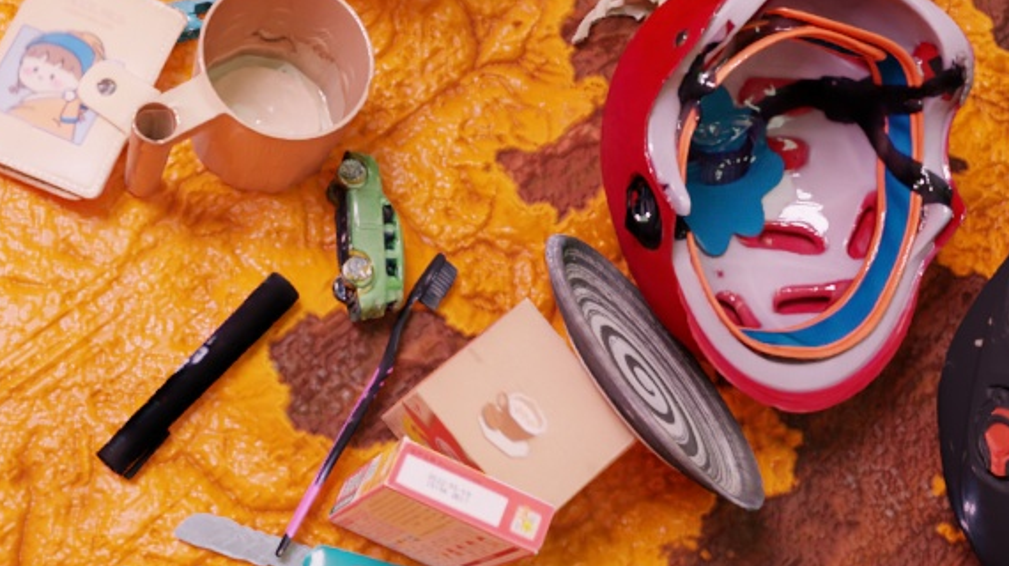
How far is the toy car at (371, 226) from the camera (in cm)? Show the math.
Opposite edges: (359, 152), (368, 321)
Real size across the view ≈ 9.0 cm
Size in the image = sqrt((368 - 359)^2 + (321 - 152)^2) = 169 px
Focal length ≈ 1620 px
Distance from the camera = focal length * real size / size in the image = 1620 * 9.0 / 169 = 86.3 cm
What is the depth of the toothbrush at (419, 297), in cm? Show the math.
Opposite edges: (452, 264), (276, 549)
Real size across the view ≈ 17.7 cm
Size in the image = sqrt((452 - 276)^2 + (549 - 264)^2) = 335 px
Distance from the camera = focal length * real size / size in the image = 1620 * 17.7 / 335 = 85.6 cm
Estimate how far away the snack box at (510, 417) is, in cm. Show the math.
Opposite edges: (393, 433), (538, 310)
Real size across the view ≈ 9.9 cm
Size in the image = sqrt((538 - 393)^2 + (433 - 310)^2) = 190 px
Distance from the camera = focal length * real size / size in the image = 1620 * 9.9 / 190 = 84.4 cm
